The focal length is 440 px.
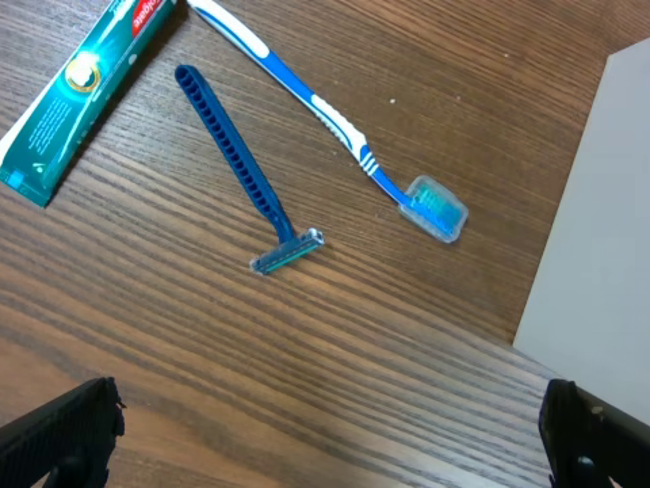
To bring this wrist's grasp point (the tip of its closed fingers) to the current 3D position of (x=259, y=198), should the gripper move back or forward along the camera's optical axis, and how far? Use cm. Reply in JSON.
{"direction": "forward", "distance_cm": 13.8}

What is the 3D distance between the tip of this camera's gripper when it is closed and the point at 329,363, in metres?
0.160

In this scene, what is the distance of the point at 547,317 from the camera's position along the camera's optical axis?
0.240 meters

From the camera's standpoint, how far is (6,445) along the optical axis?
6.5 cm

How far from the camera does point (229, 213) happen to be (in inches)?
9.37

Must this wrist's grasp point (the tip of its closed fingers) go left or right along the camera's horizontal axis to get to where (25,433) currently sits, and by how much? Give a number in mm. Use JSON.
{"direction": "left", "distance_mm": 48}

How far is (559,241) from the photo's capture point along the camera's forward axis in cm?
24.9

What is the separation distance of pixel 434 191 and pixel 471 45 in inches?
3.41

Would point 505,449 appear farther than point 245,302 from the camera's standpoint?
Yes

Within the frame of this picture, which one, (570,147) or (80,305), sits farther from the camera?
(570,147)

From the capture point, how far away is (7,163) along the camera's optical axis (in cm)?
21.7

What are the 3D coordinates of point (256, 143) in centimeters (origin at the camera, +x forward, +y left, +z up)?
(23.7, 3.7, 5.4)

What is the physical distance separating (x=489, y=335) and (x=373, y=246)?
9.0 centimetres

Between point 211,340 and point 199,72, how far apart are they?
14.3cm

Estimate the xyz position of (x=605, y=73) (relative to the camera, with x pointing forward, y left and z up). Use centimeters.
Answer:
(25.4, -16.6, 10.0)

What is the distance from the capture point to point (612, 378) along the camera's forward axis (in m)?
0.188

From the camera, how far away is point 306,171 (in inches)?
9.48

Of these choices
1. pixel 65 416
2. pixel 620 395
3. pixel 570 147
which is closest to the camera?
pixel 65 416

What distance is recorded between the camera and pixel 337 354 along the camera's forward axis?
9.88 inches

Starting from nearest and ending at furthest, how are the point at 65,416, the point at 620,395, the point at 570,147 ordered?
1. the point at 65,416
2. the point at 620,395
3. the point at 570,147

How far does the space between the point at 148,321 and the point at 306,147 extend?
127 millimetres

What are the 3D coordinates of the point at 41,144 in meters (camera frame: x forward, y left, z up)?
(0.216, 0.139, 0.049)

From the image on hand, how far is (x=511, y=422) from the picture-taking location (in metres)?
0.267

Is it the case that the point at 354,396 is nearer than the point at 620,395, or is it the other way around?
the point at 620,395

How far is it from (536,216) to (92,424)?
24.8cm

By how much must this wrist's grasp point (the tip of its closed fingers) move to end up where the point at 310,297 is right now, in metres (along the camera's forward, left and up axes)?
(0.152, 0.009, 0.004)

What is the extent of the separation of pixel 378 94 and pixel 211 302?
0.481 ft
